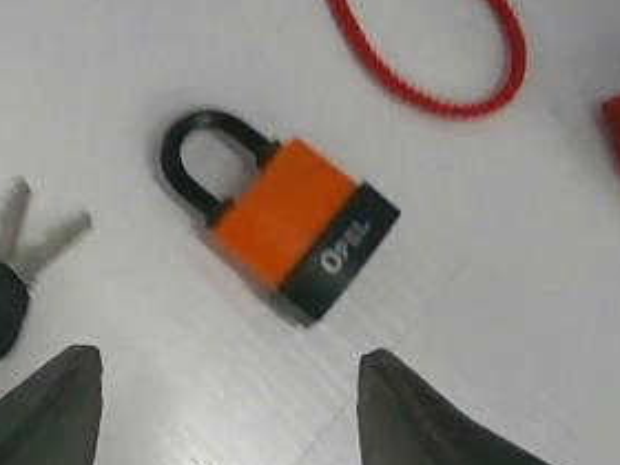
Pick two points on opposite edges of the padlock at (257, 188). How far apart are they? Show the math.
Real size ≈ 7.1 cm
Edges: (175, 121), (357, 270)
Apparent size = √((357 - 175)² + (270 - 121)²) = 235 px
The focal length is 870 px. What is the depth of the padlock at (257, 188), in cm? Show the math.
Depth = focal length × real size / apparent size = 870 × 7.1 / 235 = 26.3 cm
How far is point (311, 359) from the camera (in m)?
0.270
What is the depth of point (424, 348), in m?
0.281
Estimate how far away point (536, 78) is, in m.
0.314
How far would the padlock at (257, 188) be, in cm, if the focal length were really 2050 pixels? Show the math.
Depth = focal length × real size / apparent size = 2050 × 7.1 / 235 = 61.9 cm
